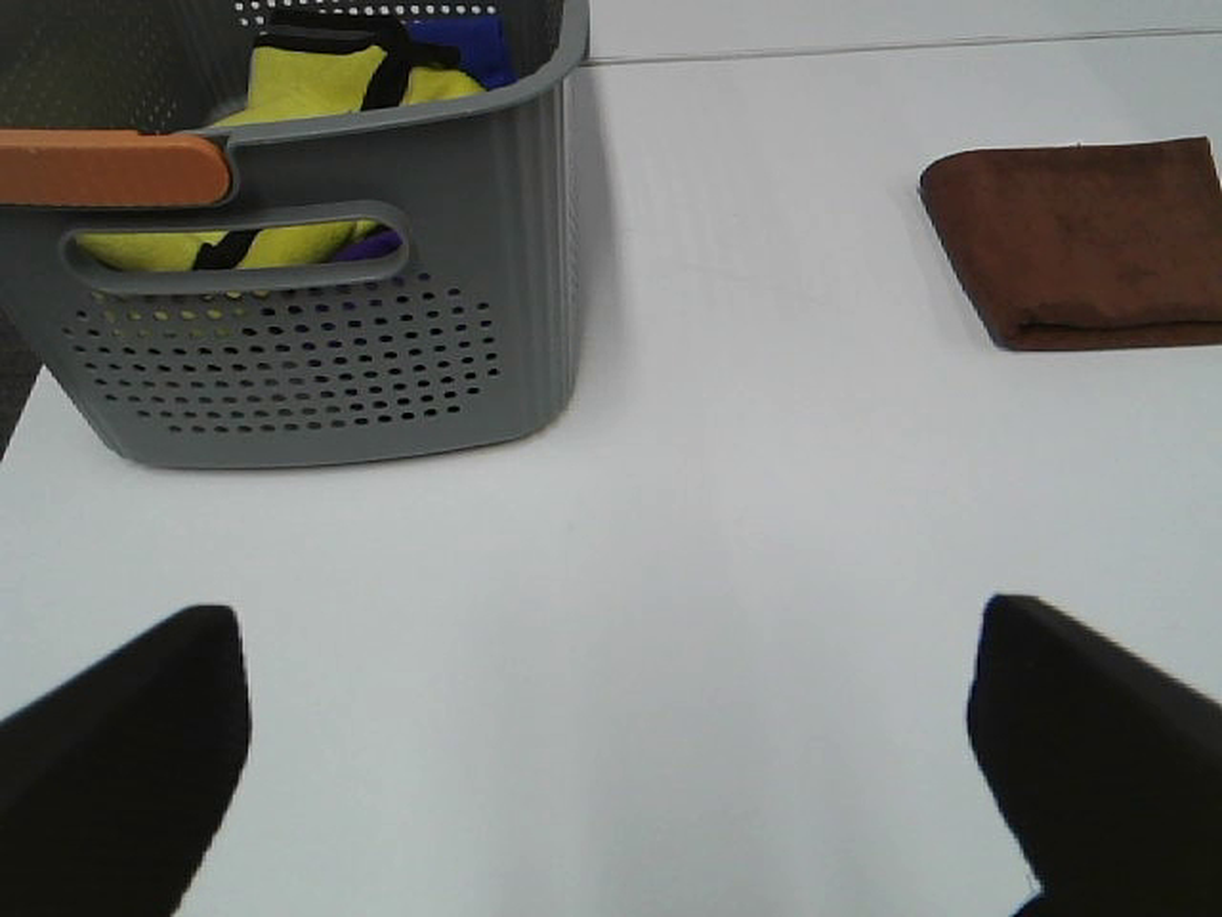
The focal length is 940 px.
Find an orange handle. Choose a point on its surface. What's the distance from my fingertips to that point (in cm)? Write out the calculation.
Where the fingertips would meet: at (606, 664), depth ≈ 12.1 cm
Orange handle: at (115, 169), depth ≈ 28.9 cm
Forward = object depth − fingertip depth = 28.9 − 12.1 = 16.8 cm
Right of the fingertips ≈ -14.9 cm
Down from the fingertips ≈ -10.7 cm
Distance = √(forward² + right² + down²) = √(16.8² + (-14.9)² + (-10.7)²) = 24.9 cm
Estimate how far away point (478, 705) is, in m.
0.36
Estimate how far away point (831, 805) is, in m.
0.34
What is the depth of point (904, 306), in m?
0.49
